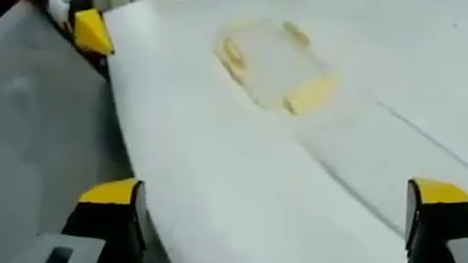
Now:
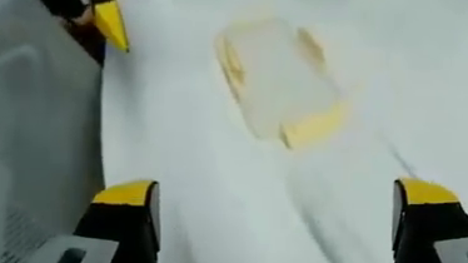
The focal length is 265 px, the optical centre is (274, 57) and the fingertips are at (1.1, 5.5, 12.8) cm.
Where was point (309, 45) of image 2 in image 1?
[294, 34]
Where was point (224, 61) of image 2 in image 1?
[223, 55]
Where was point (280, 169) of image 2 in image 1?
[289, 131]
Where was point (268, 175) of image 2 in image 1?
[281, 137]
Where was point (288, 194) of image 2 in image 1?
[302, 149]
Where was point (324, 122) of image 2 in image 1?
[320, 91]
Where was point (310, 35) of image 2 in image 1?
[295, 26]
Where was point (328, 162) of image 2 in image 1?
[331, 121]
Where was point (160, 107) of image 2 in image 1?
[173, 98]
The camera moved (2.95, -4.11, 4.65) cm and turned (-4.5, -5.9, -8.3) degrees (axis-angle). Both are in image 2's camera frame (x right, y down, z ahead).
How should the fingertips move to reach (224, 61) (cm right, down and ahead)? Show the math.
Same point in image 1: (223, 55)
Lens distortion: small
With the camera's turn undone = (223, 55) rotated by (4.5, 5.9, 8.3) degrees = (253, 29)
Disparity in y = 29 - 61 = -32 px
Pixels from centre = 29 - 57 = -28 px
Depth = (focal length * move down - pixels from centre * move ahead) / disparity = (265 * (-4.11) - (-28) * 4.65) / (-32) = (-1089.15 - (-130.2)) / (-32) = -958.95 / (-32) = 30.0 cm
Right of the camera = (x - centre x) * depth / focal length = (224 - 274) * 30.0 / 265 = -5.7 cm
Down from the camera = (y - centre y) * depth / focal length = (61 - 57) * 30.0 / 265 = 0.5 cm
Offset = (right, down, depth) - fingertips = (-5.7, 0.5, 30.0) - (1.1, 5.5, 12.8) = (-6.8, -5.0, 17.2) cm
Would closing now pinch that exact spot? no
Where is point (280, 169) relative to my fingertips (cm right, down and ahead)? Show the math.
Same point in image 1: (289, 131)
Lens distortion: too large to triangulate
Estimated depth: about 21.6 cm
Right of the camera: about 0.5 cm
Down from the camera: about 9.8 cm
Offset = (right, down, depth) - fingertips = (0.5, 9.8, 21.6) - (1.1, 5.5, 12.8) = (-0.6, 4.3, 8.8) cm
Would closing now pinch that exact spot? no
